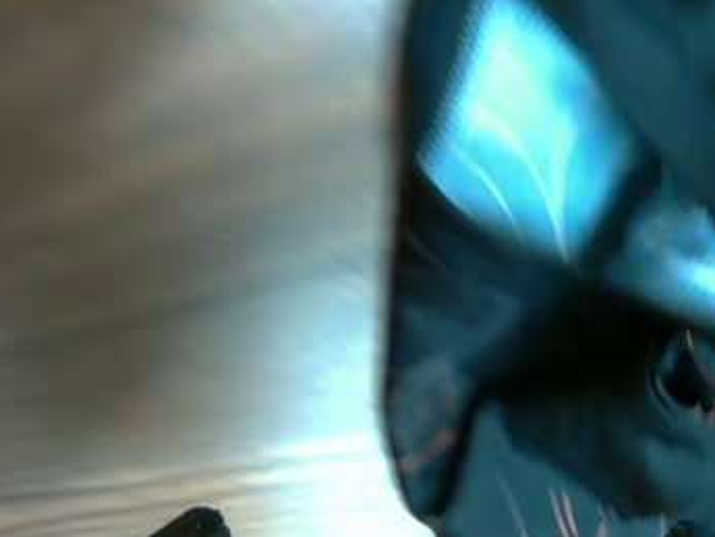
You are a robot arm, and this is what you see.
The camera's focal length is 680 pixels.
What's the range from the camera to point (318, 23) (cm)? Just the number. 15
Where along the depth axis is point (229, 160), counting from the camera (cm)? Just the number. 16
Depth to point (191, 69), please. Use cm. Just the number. 15
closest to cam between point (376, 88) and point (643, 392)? point (376, 88)
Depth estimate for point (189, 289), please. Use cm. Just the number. 18
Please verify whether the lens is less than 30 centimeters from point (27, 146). Yes.
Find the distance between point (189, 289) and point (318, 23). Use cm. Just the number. 7
